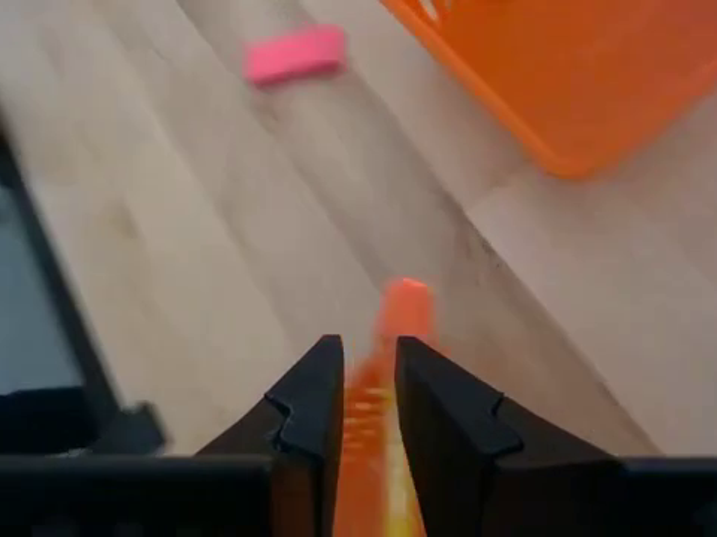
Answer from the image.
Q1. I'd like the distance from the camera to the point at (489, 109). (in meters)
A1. Approximately 0.141 m.

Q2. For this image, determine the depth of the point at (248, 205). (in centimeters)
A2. Approximately 23.5 cm.

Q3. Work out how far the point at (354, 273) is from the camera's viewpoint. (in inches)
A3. Roughly 8.3 in.

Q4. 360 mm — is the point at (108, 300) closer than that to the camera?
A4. Yes

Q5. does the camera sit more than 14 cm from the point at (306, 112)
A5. Yes

